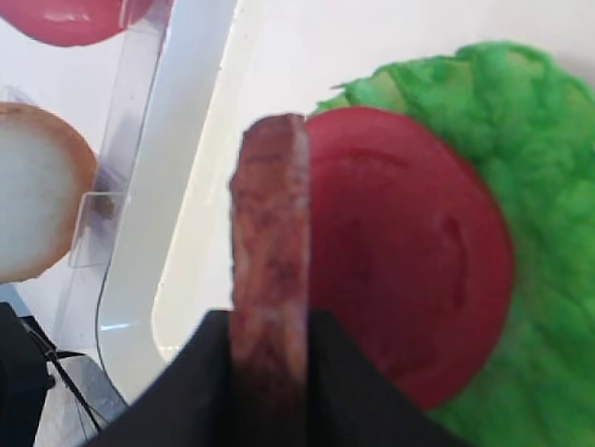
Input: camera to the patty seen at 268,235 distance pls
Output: 3.8 inches.
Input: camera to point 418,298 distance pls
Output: 5.8 inches.
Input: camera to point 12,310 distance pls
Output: 18.5 inches.
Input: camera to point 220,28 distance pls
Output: 9.5 inches.
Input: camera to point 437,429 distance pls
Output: 3.0 inches.
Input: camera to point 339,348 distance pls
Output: 3.9 inches.
